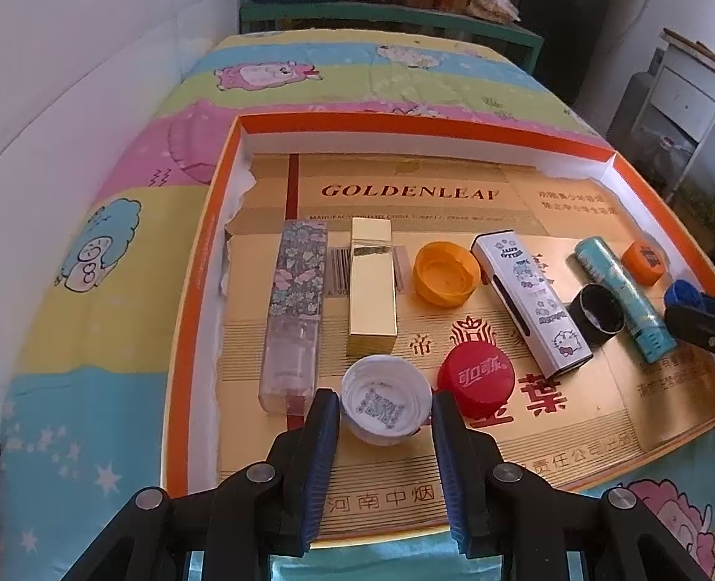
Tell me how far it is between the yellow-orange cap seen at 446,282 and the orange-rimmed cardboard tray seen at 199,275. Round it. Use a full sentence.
The distance separating the yellow-orange cap seen at 446,282 and the orange-rimmed cardboard tray seen at 199,275 is roughly 11 cm.
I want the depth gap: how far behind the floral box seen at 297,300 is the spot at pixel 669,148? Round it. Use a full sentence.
Along the optical axis, the spot at pixel 669,148 is offset behind the floral box seen at 297,300 by 88 cm.
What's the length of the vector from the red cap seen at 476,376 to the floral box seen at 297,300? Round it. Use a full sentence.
Taking depth into account, the red cap seen at 476,376 and the floral box seen at 297,300 are 7 cm apart.
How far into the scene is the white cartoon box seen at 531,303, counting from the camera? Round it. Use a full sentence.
Looking through the camera, the white cartoon box seen at 531,303 is about 16 cm away.
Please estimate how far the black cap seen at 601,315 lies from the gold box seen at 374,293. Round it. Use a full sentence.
Measured in 3D, the distance from the black cap seen at 601,315 to the gold box seen at 374,293 is 12 cm.
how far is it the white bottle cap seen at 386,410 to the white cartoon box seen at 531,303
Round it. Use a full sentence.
The distance of the white bottle cap seen at 386,410 from the white cartoon box seen at 531,303 is about 8 cm.
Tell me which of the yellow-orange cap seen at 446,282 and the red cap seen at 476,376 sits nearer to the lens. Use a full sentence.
In the depth comparison of the yellow-orange cap seen at 446,282 and the red cap seen at 476,376, the closer one is the red cap.
